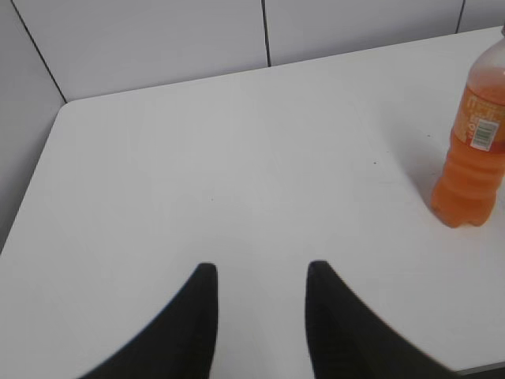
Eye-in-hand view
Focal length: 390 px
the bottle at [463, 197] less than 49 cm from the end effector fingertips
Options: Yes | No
Yes

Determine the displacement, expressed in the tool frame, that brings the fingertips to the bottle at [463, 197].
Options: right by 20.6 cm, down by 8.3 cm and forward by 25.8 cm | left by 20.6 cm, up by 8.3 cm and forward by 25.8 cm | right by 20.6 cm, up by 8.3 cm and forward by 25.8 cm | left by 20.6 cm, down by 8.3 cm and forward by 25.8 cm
right by 20.6 cm, down by 8.3 cm and forward by 25.8 cm

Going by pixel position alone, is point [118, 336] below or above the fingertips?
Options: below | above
below

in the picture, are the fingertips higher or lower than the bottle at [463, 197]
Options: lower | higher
lower

